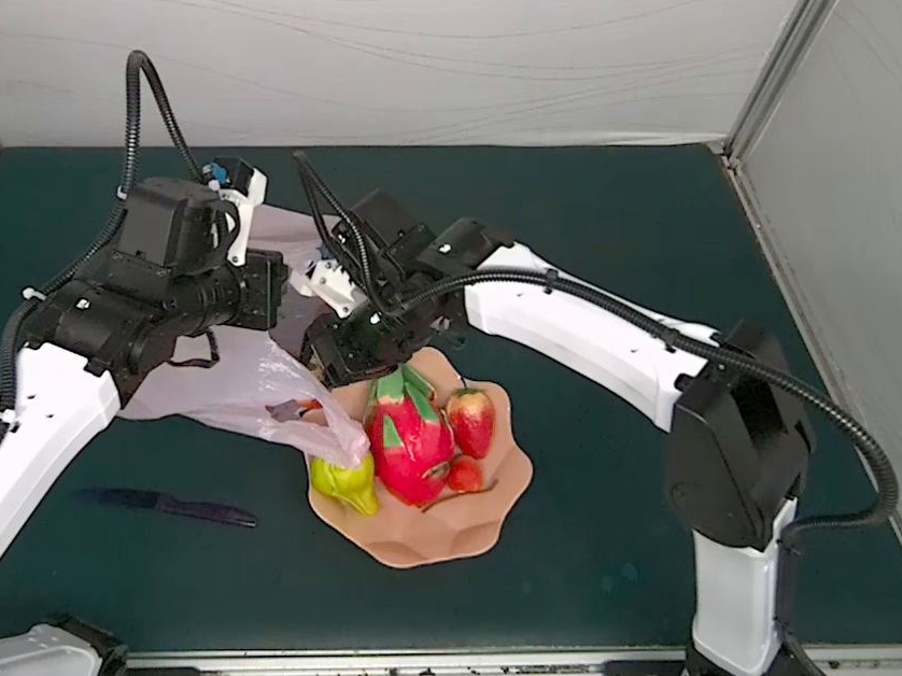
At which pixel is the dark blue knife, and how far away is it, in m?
(189, 510), 0.887 m
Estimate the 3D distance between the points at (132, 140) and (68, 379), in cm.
17.7
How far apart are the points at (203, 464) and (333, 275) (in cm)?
26.2
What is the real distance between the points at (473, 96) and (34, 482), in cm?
89.0
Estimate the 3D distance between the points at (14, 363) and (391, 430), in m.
0.44
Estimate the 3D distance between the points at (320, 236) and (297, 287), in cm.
6.4
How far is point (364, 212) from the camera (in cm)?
70.7
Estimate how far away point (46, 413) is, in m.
0.48
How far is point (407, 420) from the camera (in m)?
0.84
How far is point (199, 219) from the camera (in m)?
0.59
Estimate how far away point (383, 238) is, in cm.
69.6
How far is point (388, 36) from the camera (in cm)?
110.3
